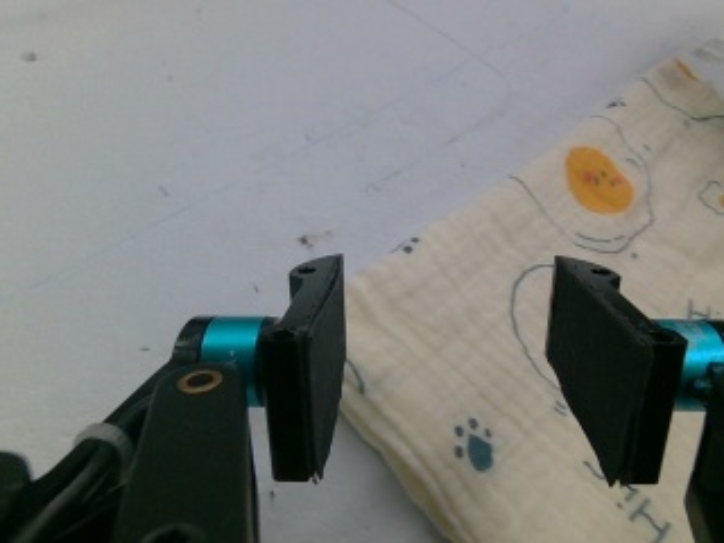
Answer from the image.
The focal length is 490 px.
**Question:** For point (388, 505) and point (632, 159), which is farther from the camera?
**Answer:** Point (632, 159)

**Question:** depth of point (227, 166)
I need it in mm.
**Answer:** 206 mm

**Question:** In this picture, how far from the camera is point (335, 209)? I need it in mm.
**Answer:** 201 mm

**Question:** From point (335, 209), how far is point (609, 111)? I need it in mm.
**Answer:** 161 mm

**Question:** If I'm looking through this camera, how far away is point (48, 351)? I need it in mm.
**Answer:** 152 mm

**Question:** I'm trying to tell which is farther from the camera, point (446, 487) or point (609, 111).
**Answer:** Point (609, 111)

